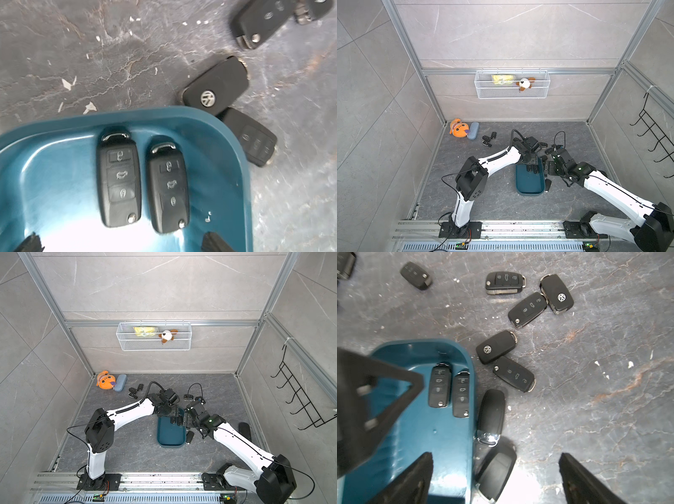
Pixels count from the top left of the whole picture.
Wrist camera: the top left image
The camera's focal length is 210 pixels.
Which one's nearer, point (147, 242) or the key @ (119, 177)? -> the key @ (119, 177)
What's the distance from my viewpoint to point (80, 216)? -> 15.8 centimetres
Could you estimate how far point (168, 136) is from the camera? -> 17.7 centimetres
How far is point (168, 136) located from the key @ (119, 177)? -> 5.1 centimetres
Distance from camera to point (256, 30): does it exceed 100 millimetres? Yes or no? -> yes
